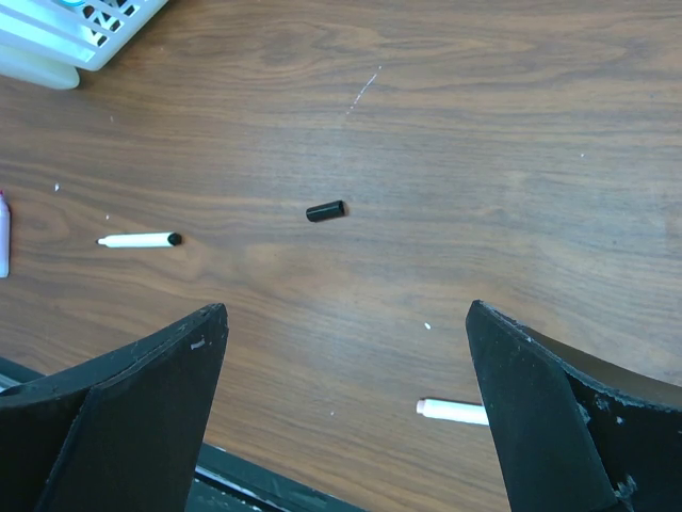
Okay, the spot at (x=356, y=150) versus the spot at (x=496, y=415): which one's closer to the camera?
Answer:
The spot at (x=496, y=415)
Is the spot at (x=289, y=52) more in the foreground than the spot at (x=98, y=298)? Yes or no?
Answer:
Yes
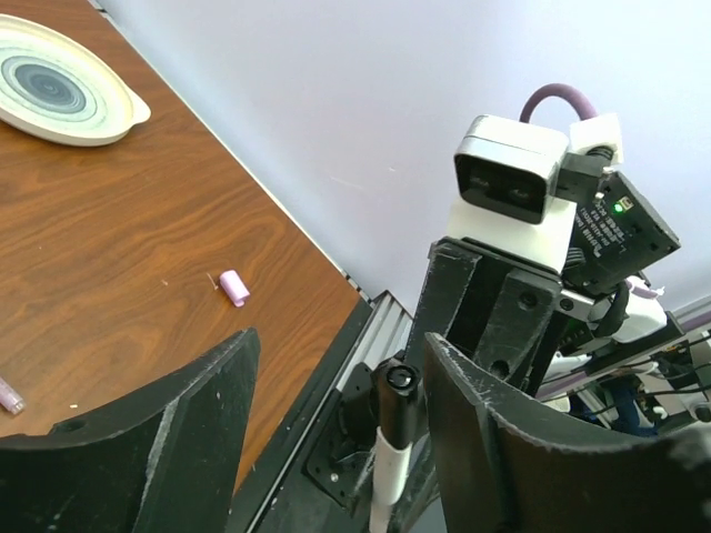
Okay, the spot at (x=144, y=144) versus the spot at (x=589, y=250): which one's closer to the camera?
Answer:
The spot at (x=589, y=250)
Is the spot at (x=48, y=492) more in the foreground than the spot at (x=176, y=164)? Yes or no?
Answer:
Yes
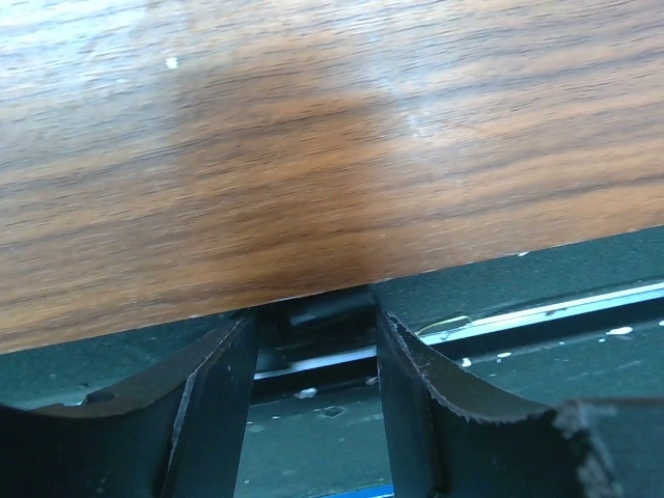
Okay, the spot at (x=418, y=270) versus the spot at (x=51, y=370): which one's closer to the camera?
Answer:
The spot at (x=418, y=270)
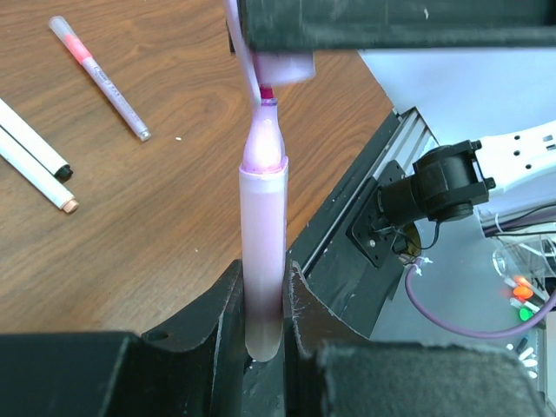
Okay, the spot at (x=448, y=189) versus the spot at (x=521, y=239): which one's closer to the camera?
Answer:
The spot at (x=448, y=189)
